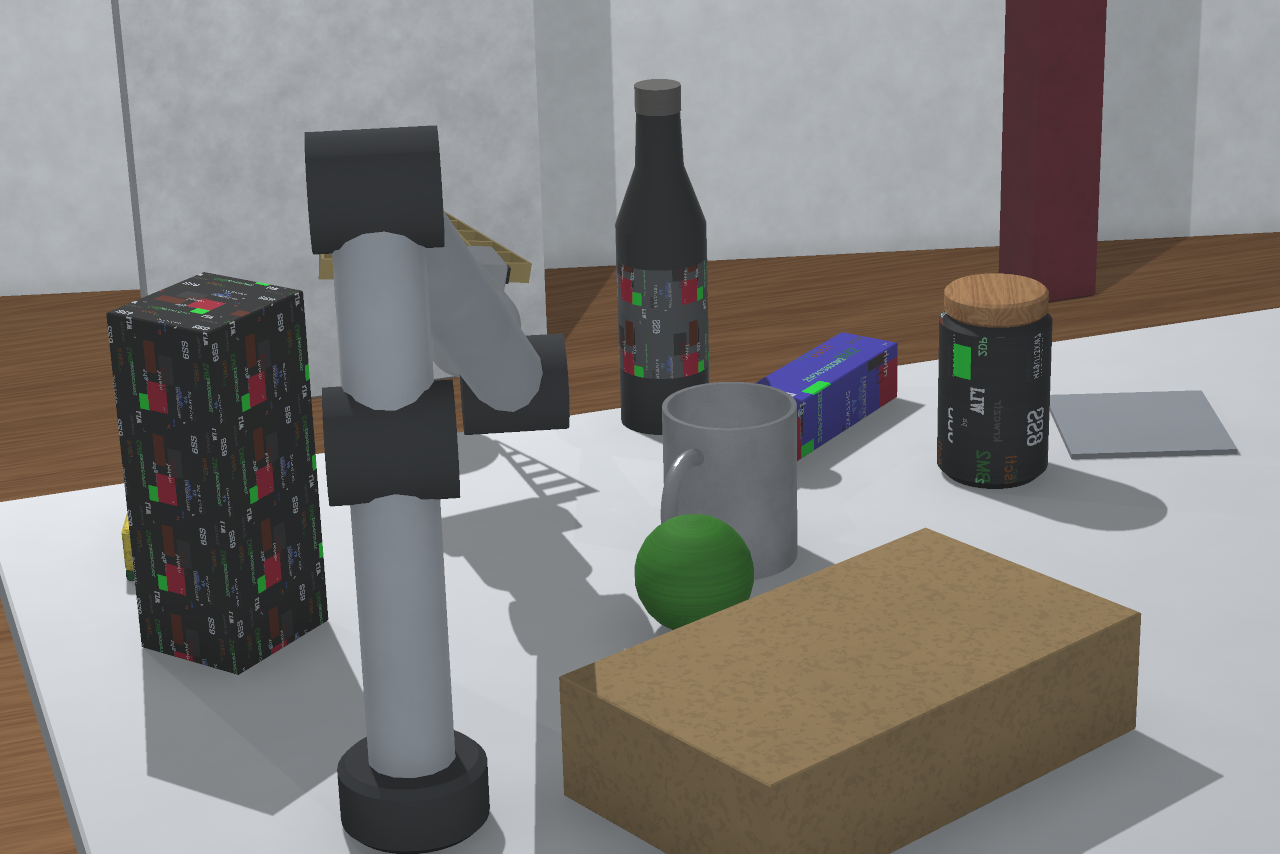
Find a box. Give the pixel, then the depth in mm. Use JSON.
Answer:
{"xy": [219, 469], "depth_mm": 1379}

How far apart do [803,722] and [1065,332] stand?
9.096ft

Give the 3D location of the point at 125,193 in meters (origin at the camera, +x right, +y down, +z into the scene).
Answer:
(-0.821, -0.372, 4.165)

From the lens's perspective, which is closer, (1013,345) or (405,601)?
(405,601)

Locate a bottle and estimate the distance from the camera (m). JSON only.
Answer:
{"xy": [660, 266], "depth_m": 1.694}

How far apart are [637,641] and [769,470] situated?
0.430 ft

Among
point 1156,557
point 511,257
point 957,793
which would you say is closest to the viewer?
point 957,793

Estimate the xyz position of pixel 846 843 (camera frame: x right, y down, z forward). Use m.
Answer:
(0.096, 0.193, 1.208)

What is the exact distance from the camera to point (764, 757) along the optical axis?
1186mm

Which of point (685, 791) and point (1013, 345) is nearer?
point (685, 791)

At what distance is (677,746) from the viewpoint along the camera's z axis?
1208 millimetres

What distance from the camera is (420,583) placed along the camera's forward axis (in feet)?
3.96

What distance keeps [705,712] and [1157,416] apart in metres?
0.61

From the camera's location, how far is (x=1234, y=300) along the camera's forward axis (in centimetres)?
403.3

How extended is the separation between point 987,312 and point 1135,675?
33.3cm

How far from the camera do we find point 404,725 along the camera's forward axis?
4.041ft

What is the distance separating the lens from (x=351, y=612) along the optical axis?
1.50 metres

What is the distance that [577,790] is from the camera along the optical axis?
1281 millimetres

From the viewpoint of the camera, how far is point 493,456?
171.1cm
